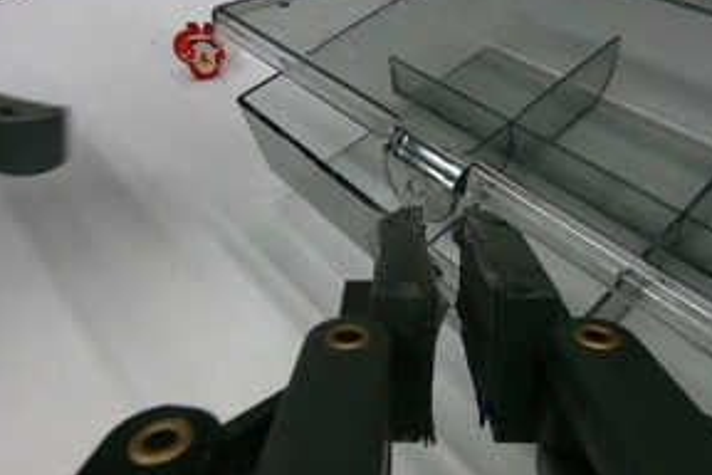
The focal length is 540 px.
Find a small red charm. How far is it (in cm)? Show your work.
Location: (196, 45)
Opposite edges: (181, 60), (217, 42)
Size in pixels = √((217 − 181)² + (60 − 42)²) = 40 px
Physical size ≈ 2.0 cm
Depth = focal length × physical size ÷ size in pixels = 540 × 2.0 ÷ 40 = 27.0 cm
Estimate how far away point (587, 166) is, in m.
0.157
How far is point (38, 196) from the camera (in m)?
0.227
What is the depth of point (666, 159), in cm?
18.7
